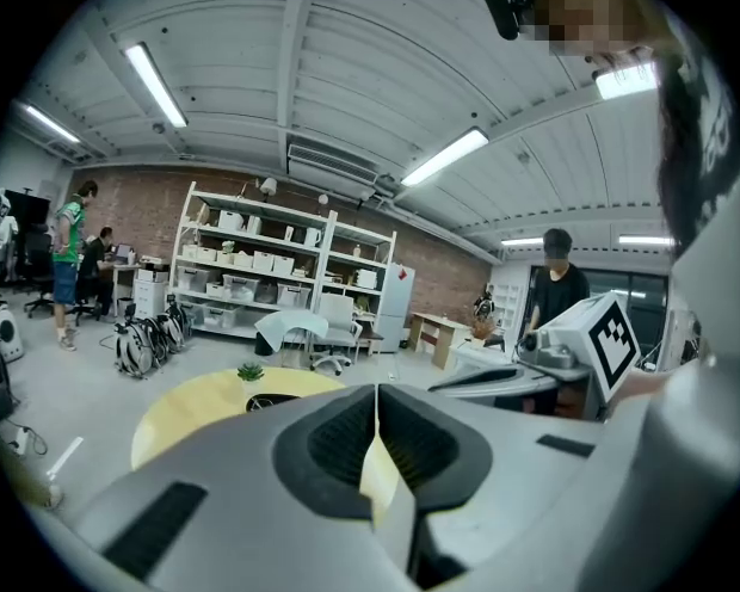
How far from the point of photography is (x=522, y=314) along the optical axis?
12.770ft

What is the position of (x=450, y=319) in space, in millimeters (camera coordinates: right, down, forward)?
(2018, 585, 4258)

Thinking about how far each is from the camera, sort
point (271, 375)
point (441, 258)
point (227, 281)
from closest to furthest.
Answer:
point (271, 375) → point (227, 281) → point (441, 258)

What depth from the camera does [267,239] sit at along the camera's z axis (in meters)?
2.000

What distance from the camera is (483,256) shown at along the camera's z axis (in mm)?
4182

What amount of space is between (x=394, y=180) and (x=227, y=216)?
2140 millimetres

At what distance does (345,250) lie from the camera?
298.6 centimetres

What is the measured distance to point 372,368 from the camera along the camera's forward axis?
91.61 inches

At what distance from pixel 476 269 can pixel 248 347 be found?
17.402ft

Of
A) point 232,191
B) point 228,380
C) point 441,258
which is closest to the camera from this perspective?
point 228,380

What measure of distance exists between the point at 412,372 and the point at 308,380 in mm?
2147

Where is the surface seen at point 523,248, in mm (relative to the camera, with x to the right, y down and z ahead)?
(4035, -1256, 3801)

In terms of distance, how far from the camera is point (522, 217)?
247.0cm

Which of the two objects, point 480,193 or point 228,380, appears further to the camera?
point 480,193

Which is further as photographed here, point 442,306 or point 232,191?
point 442,306

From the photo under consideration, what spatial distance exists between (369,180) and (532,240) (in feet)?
10.461

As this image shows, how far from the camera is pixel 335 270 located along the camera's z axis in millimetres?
2890

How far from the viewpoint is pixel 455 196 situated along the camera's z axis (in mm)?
2638

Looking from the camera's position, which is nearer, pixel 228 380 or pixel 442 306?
pixel 228 380

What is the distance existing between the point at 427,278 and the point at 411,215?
4.701 feet

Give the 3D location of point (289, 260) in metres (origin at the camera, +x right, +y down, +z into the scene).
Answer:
(-1.041, -0.456, 2.200)

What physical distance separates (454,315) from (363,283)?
2.868 meters

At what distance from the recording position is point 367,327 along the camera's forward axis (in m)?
2.821
